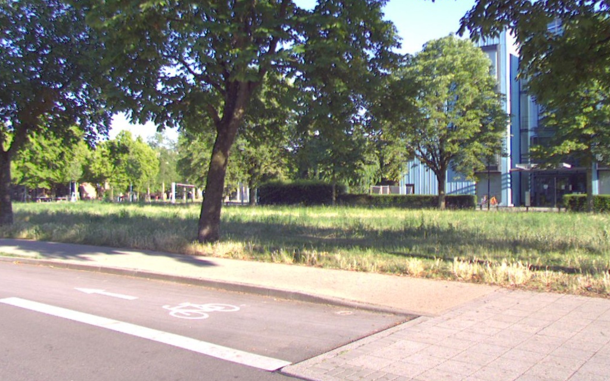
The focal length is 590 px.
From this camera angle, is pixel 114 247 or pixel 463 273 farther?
pixel 114 247

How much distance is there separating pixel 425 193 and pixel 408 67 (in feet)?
134

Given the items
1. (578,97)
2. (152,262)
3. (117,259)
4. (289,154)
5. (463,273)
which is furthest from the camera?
(289,154)

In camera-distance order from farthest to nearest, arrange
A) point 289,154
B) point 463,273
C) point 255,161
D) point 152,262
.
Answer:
point 289,154 > point 255,161 > point 152,262 > point 463,273

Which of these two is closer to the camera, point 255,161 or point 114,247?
point 114,247

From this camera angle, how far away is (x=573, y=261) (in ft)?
31.1

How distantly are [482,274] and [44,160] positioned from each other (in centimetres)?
6544

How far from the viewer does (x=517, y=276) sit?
26.8 ft

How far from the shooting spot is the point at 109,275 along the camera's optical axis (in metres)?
10.0

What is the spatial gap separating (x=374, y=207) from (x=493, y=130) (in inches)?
449

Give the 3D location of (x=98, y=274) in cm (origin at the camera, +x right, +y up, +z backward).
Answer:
(-353, -140, -1027)

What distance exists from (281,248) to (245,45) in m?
3.87

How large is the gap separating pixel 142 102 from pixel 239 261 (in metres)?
4.29

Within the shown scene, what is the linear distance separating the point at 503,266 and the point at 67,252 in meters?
9.09

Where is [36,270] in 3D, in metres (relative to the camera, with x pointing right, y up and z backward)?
(-4.91, -1.42, -10.96)

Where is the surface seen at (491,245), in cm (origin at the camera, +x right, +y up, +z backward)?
(397, -113, -1263)

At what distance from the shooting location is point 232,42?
33.5ft

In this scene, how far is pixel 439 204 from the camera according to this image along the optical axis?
4306 cm

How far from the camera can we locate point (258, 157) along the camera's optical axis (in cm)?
4316

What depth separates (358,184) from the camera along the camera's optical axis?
5148 cm

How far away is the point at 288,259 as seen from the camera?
10.6 metres

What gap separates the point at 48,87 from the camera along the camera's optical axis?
61.3 feet

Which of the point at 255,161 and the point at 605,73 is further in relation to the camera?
the point at 255,161
